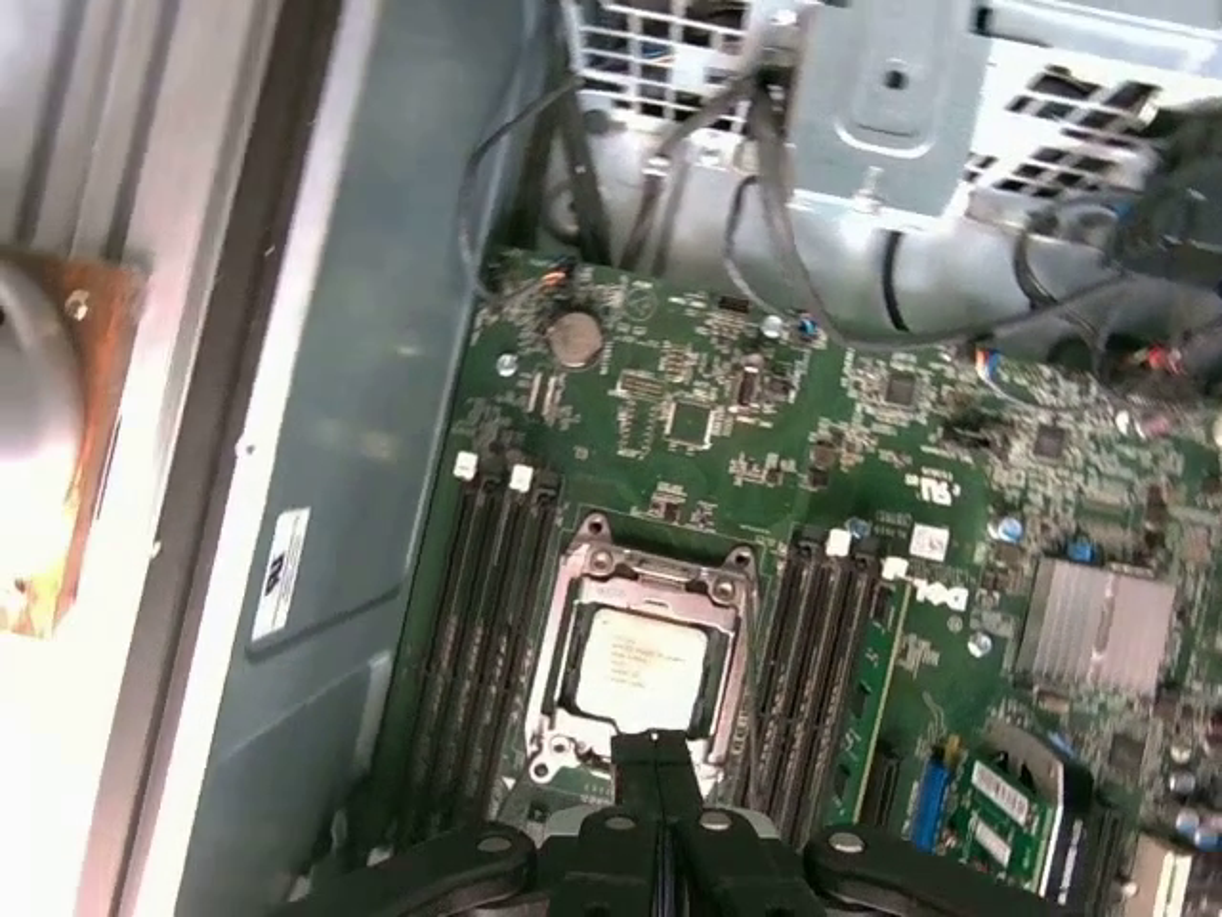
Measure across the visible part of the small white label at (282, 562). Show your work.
True size ≈ 3.0 cm
Endpoints: (266, 636), (295, 510)
Size in pixels = sqrt((295 - 266)^2 + (636 - 510)^2) = 129 px
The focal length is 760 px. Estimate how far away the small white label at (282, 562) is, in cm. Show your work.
Distance from the camera = focal length * true size / size in pixels = 760 * 3.0 / 129 = 17.7 cm
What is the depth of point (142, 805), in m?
0.138
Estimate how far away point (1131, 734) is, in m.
0.276
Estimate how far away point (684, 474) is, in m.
0.284
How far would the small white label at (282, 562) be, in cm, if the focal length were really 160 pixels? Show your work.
Distance from the camera = focal length * true size / size in pixels = 160 * 3.0 / 129 = 3.7 cm
